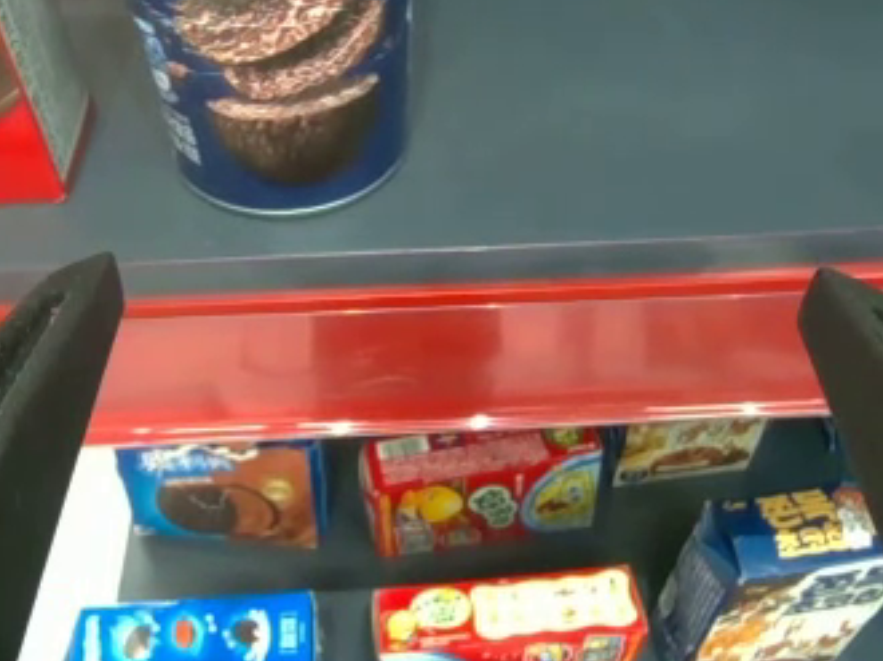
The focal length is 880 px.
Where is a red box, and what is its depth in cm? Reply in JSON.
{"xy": [531, 635], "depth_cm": 47.6}
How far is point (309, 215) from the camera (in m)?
0.237
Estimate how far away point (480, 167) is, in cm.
24.7
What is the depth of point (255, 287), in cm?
23.0
